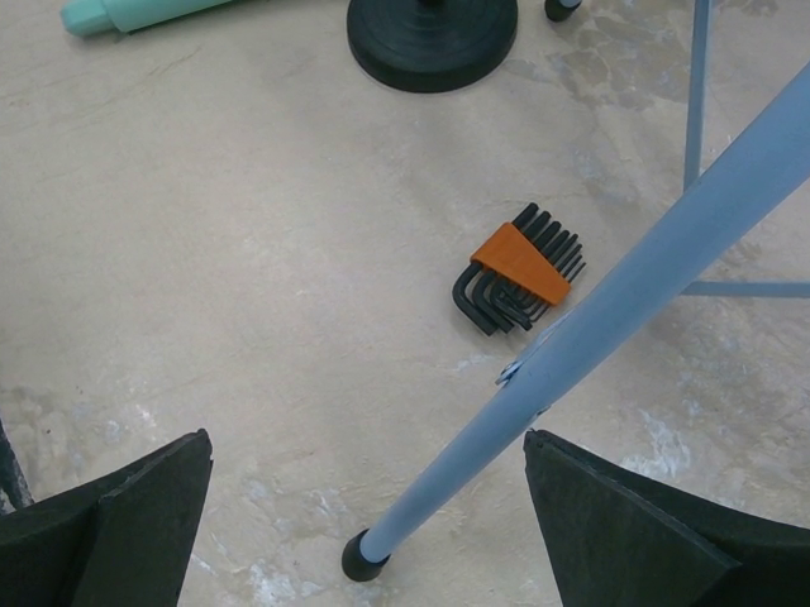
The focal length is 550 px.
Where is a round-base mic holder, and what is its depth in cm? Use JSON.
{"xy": [430, 44], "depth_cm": 33.5}
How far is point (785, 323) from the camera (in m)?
0.278
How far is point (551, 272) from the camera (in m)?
0.287
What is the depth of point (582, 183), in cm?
31.3
